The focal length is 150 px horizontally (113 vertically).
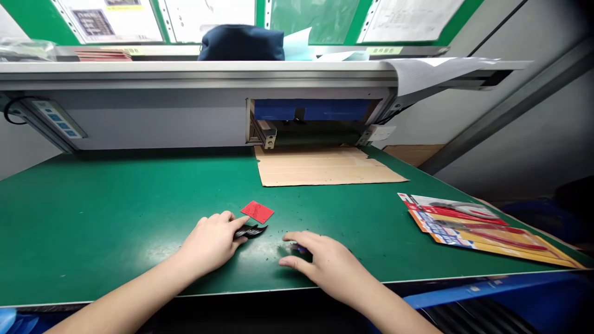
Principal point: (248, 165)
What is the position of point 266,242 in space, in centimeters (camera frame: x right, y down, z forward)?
(3.8, 22.2, 31.6)

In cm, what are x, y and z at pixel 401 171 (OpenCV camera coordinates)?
(56.7, 2.7, 54.3)

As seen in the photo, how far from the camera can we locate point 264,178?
19.72 inches

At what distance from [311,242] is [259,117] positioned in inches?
24.06

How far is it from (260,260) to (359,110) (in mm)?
796

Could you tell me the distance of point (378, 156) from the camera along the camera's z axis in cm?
64.2

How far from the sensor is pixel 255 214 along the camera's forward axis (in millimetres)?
376

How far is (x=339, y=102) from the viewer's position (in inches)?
23.47

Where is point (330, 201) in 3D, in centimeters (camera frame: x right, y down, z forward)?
(23.6, 13.6, 42.3)

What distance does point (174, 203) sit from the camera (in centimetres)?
42.0

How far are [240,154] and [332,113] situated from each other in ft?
1.532

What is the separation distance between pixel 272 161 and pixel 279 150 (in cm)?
11.8

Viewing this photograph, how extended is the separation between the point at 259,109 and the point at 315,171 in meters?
0.404

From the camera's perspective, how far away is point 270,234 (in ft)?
1.083

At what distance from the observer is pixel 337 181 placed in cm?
49.2

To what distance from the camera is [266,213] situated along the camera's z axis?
0.380m

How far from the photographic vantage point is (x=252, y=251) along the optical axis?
30.2 cm
